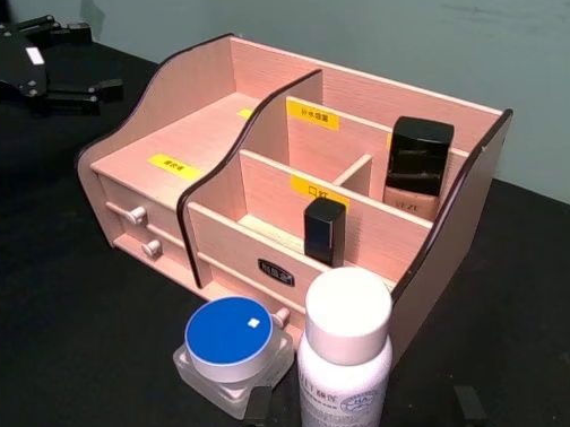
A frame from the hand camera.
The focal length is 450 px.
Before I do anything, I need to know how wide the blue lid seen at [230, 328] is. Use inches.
2.1
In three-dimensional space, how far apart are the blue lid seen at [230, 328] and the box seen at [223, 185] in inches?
4.5
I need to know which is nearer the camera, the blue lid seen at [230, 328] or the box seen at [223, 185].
blue lid
